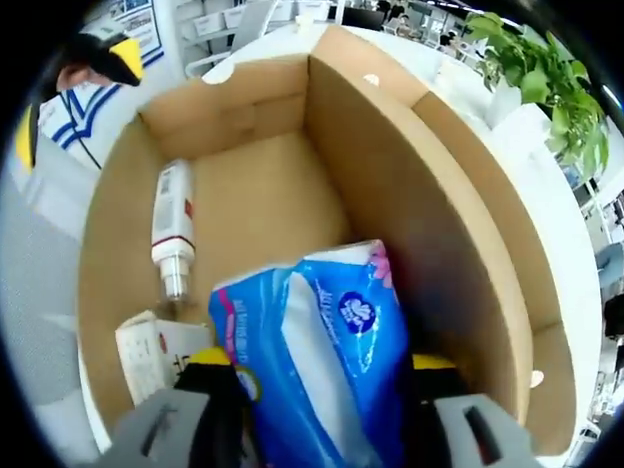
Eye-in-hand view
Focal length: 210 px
(1) I want the one farther from the camera, the surface at (356, 219) or the surface at (272, 180).
A) the surface at (356, 219)
B) the surface at (272, 180)
Solution: B)
(2) I want the one farther from the camera, the surface at (155, 229) or the surface at (445, 321).
A) the surface at (155, 229)
B) the surface at (445, 321)
Solution: A)
(3) I want the one farther from the camera, the surface at (336, 186) or the surface at (142, 257).
A) the surface at (142, 257)
B) the surface at (336, 186)
Solution: B)
